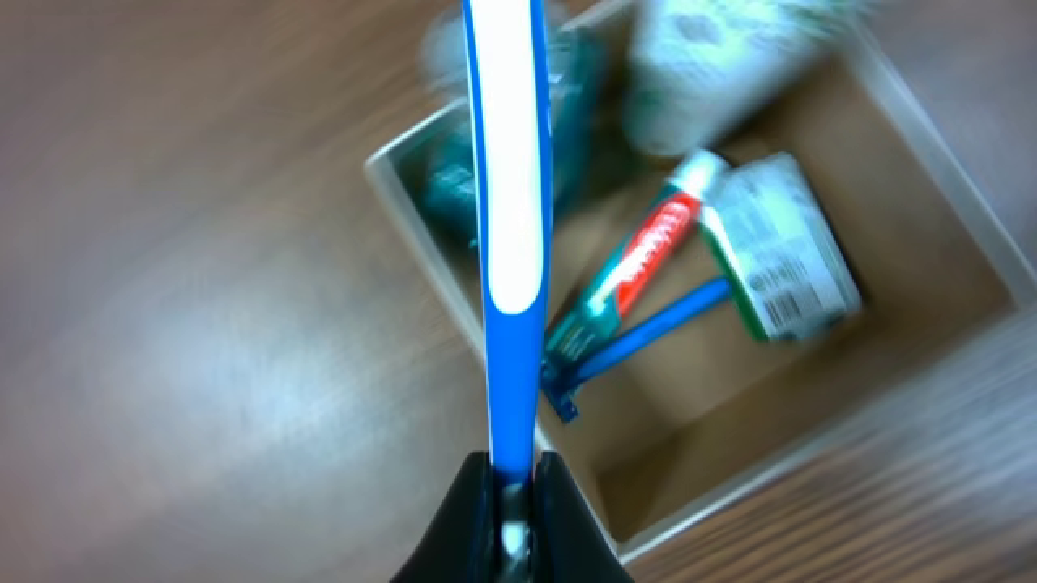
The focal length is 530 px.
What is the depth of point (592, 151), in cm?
30.5
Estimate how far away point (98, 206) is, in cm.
33.2
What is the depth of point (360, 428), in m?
0.309
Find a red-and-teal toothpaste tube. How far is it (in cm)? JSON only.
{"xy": [588, 326], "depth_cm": 28.5}
